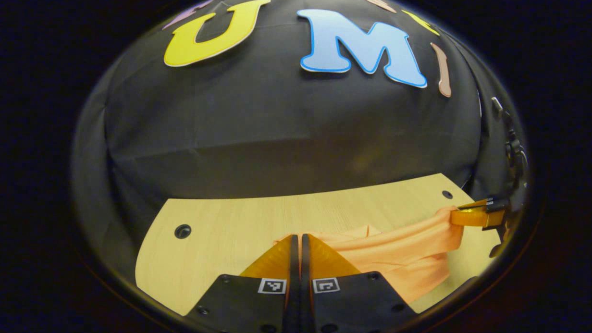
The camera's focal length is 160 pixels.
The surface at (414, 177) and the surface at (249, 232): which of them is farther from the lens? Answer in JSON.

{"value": "surface at (414, 177)"}

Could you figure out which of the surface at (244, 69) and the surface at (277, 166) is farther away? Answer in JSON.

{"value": "surface at (277, 166)"}

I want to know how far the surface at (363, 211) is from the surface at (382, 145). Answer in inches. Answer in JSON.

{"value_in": 8.6}

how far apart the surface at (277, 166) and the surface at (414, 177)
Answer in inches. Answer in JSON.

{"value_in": 20.5}

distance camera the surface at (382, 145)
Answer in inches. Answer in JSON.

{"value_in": 15.5}

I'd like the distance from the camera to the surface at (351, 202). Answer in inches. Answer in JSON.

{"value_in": 15.5}

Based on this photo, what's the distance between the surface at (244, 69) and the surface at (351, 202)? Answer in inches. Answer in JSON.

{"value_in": 18.6}

